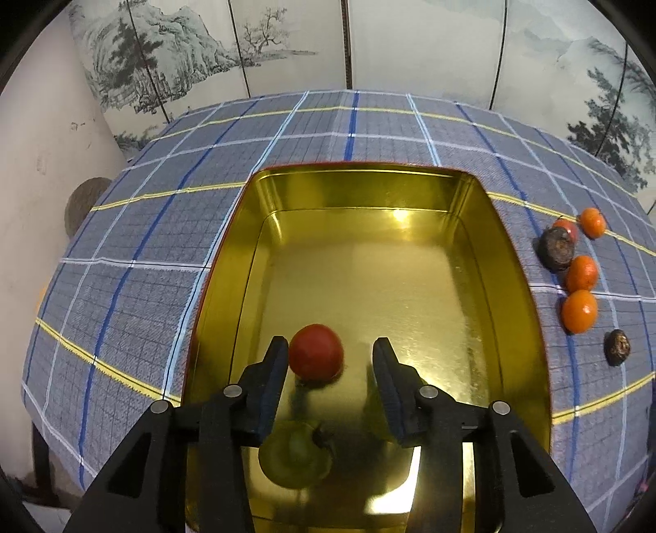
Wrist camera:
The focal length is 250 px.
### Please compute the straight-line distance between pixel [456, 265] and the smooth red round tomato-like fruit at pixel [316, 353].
approx. 12.6 centimeters

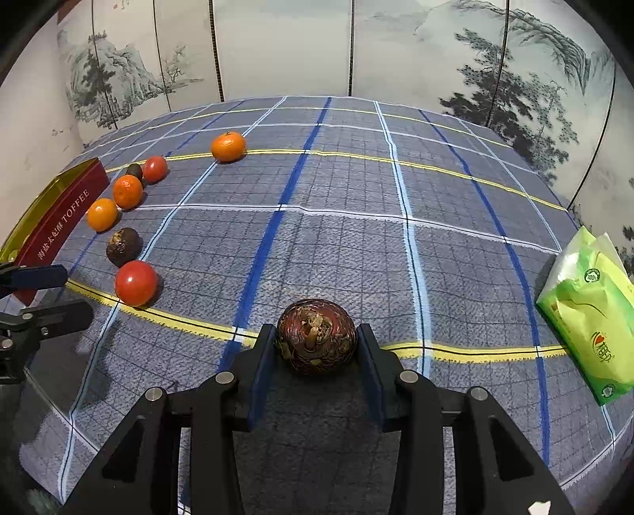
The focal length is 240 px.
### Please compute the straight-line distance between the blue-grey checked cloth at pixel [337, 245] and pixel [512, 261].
approx. 15.4 centimeters

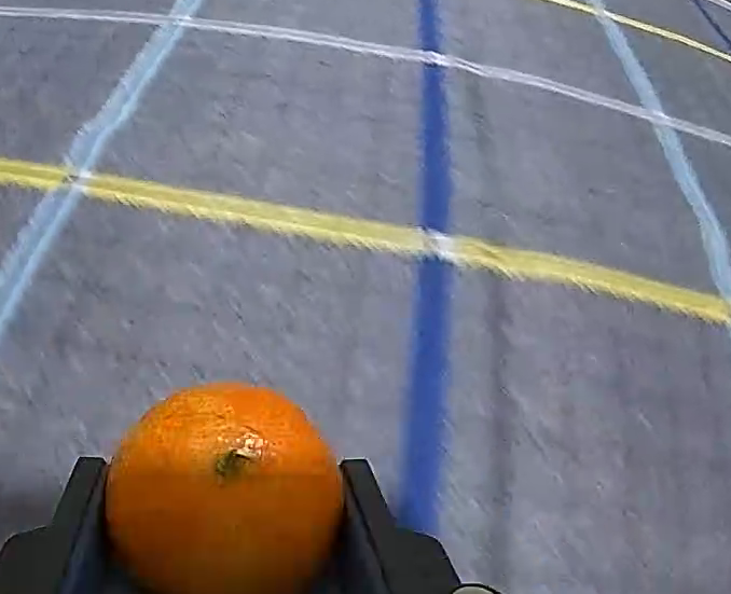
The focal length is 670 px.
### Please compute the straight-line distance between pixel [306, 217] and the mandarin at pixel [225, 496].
approx. 10.1 centimeters

